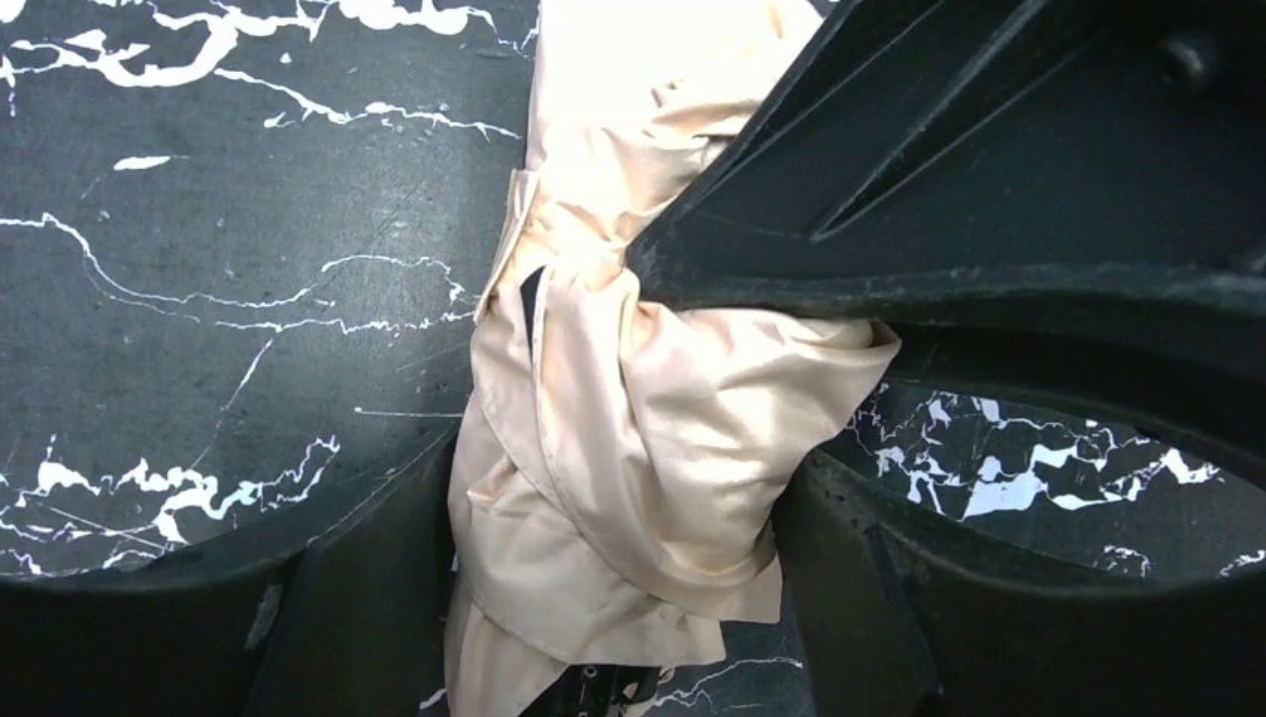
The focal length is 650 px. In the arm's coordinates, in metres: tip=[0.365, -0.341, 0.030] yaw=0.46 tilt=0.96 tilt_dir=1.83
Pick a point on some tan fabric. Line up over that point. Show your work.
Tan fabric: pixel (644, 424)
Spot straight below the gripper: (611, 441)
Gap right in the image ~ -0.006 m, after correcting for the viewing angle (in raw pixels, the point is right of the landing spot)
Gap up in the image ~ 0.005 m
Image right, in the arm's axes = (cos(yaw), sin(yaw)) = (cos(0.46), sin(0.46)) = (0.896, 0.444)
Image up, in the arm's axes = (-sin(yaw), cos(yaw)) = (-0.444, 0.896)
Move = gap right * image right + gap up * image up = -0.006 * (0.896, 0.444) + 0.005 * (-0.444, 0.896) = (-0.008, 0.002) m
Goal = tip + move = (0.365, -0.341) + (-0.008, 0.002) = (0.357, -0.339) m
Distance to move = sqrt((-0.008)**2 + 0.002**2) = 0.008 m
Lined up already (within 0.02 m)? 0.008 < 0.02, so yes
